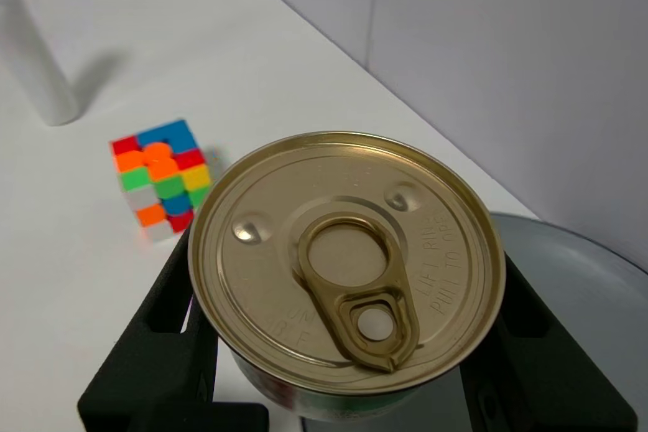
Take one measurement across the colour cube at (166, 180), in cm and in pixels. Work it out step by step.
Real span ≈ 5.4 cm
Endpoints: (124, 194), (206, 167)
Span in pixels = √((206 - 124)² + (194 - 167)²) = 86 px
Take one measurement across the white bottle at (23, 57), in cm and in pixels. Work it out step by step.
Real span ≈ 3.7 cm
Endpoints: (7, 67), (46, 45)
Span in pixels = √((46 - 7)² + (67 - 45)²) = 45 px
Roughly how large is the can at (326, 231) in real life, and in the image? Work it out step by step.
Real span ≈ 6.8 cm
Endpoints: (269, 144), (424, 382)
Span in pixels = √((424 - 269)² + (382 - 144)²) = 284 px
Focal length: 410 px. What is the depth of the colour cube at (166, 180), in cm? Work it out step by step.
Depth = focal length × real span / span in pixels = 410 × 5.4 / 86 = 25.7 cm
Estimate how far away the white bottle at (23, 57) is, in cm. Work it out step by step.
Depth = focal length × real span / span in pixels = 410 × 3.7 / 45 = 33.7 cm
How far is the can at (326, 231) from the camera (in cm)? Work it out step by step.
Depth = focal length × real span / span in pixels = 410 × 6.8 / 284 = 9.8 cm
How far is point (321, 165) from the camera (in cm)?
10.8
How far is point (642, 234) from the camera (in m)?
0.25
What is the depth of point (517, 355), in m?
0.08
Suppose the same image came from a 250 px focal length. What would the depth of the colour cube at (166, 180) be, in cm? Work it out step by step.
Depth = focal length × real span / span in pixels = 250 × 5.4 / 86 = 15.7 cm
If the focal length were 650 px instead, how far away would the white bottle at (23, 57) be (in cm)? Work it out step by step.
Depth = focal length × real span / span in pixels = 650 × 3.7 / 45 = 53.4 cm
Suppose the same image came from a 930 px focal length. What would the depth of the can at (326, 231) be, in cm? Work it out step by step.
Depth = focal length × real span / span in pixels = 930 × 6.8 / 284 = 22.3 cm
